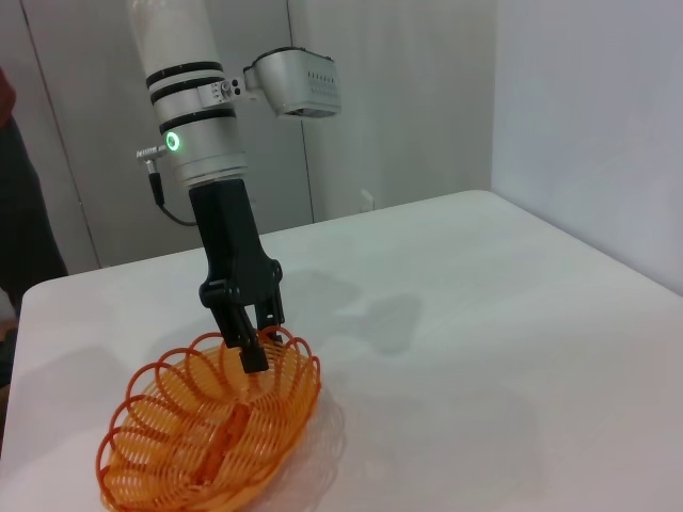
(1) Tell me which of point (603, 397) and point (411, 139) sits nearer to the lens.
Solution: Point (603, 397)
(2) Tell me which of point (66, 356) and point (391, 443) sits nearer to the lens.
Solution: Point (391, 443)
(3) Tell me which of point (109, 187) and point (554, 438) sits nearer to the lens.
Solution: Point (554, 438)
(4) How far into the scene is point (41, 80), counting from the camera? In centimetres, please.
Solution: 179.1 centimetres
